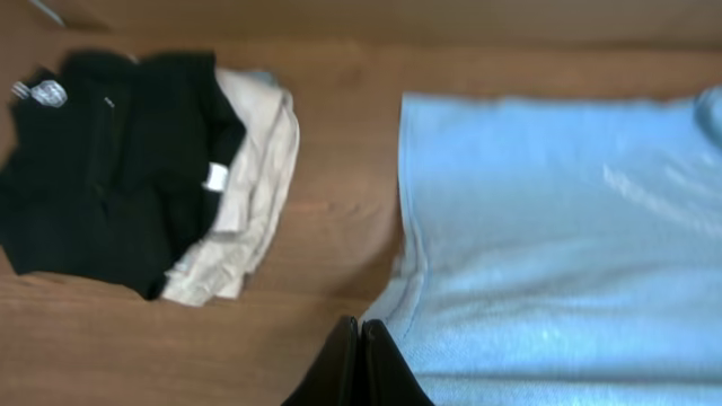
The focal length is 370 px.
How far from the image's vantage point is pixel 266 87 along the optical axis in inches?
18.16

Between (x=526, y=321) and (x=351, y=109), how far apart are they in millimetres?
350

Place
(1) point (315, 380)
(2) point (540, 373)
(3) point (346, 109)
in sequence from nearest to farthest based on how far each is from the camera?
(1) point (315, 380) → (2) point (540, 373) → (3) point (346, 109)

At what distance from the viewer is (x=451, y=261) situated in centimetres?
43.6

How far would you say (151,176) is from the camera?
1.122 ft

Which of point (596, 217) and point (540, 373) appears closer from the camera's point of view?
point (540, 373)

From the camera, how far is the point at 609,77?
0.524 m

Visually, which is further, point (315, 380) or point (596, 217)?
point (596, 217)

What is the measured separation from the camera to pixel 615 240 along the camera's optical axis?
432 millimetres

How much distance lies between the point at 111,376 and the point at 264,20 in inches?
20.14

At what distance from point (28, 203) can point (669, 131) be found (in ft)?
2.427

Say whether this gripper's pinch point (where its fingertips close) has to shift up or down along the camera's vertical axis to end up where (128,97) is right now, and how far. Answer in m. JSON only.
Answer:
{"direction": "up", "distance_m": 0.137}

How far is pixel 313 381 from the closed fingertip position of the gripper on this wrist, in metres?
0.034

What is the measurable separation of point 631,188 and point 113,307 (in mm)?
684

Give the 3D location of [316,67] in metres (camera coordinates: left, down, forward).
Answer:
(0.068, -0.202, 0.541)

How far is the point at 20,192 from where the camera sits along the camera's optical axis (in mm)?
336

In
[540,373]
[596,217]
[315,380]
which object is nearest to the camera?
[315,380]

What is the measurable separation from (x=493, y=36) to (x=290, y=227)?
39.4cm

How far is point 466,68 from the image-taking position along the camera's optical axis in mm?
533

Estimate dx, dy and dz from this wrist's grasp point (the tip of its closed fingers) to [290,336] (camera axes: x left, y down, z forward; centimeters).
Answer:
(8.9, 13.4, 36.5)

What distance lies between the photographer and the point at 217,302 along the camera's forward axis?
0.472m

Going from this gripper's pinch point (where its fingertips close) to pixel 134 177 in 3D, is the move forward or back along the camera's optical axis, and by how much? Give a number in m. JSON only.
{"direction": "forward", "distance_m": 0.242}

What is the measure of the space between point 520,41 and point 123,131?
520 millimetres

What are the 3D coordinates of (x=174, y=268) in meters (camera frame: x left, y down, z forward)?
(0.207, 0.072, 0.402)

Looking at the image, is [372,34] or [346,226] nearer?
[346,226]

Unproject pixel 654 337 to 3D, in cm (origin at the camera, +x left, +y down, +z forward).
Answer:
(-30.9, 14.2, 38.3)

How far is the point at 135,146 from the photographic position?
0.344 metres
